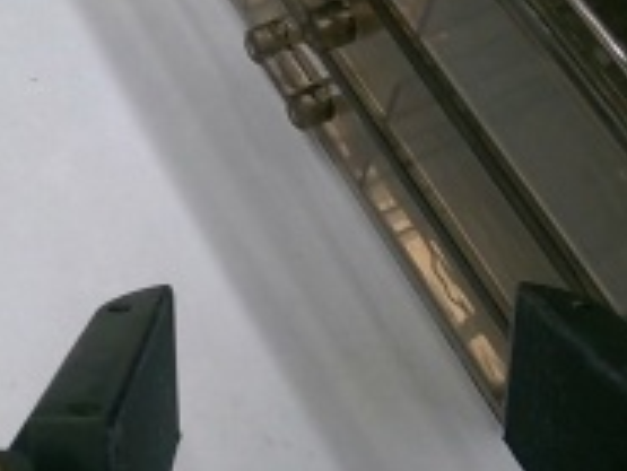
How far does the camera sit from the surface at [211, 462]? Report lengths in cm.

18.9 cm

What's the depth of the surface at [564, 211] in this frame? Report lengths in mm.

141 mm

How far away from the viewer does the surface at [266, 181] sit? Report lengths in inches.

8.8 in

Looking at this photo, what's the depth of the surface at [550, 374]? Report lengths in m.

0.090 m

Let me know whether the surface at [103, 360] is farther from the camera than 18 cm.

no

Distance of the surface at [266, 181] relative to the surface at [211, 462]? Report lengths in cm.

8.4 cm

